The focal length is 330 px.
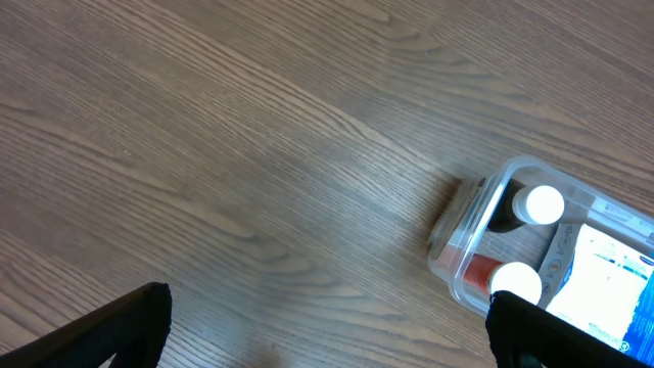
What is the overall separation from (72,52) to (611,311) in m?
0.61

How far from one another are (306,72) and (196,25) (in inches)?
5.06

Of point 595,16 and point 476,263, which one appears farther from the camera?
point 595,16

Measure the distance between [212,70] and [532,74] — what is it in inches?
14.09

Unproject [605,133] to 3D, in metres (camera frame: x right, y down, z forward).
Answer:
(0.317, -0.059, 0.375)

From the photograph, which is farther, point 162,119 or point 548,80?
point 548,80

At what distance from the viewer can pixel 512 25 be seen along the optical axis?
376 mm

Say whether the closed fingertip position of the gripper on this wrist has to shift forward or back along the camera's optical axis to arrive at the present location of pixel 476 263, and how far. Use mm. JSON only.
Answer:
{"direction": "forward", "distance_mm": 168}

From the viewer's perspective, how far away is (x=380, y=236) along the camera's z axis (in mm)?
355

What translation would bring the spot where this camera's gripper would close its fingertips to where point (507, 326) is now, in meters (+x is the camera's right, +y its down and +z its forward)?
(0.048, 0.003, -0.009)

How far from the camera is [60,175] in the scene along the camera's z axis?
1.121ft

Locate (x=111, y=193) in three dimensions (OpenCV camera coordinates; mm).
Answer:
(-226, 9, 343)

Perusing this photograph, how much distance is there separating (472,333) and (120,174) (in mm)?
411

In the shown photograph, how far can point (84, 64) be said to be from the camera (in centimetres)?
34.8

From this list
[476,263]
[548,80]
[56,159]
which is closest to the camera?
[476,263]

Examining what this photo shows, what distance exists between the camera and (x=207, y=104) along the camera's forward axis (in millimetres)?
353

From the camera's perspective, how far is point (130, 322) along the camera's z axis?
0.08m

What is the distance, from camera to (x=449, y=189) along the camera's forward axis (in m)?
0.36

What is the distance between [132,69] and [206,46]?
82mm

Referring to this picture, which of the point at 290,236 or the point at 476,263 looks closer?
the point at 476,263

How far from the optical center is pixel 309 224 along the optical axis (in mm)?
352

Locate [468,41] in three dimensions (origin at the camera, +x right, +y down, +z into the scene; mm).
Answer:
(158, -162, 372)

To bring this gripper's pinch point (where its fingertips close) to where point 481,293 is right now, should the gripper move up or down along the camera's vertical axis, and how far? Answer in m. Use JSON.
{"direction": "down", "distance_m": 0.052}

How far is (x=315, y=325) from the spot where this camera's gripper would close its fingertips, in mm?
277

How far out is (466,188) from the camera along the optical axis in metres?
0.35

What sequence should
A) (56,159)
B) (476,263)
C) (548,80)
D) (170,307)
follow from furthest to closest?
1. (548,80)
2. (56,159)
3. (476,263)
4. (170,307)

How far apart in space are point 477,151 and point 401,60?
131mm
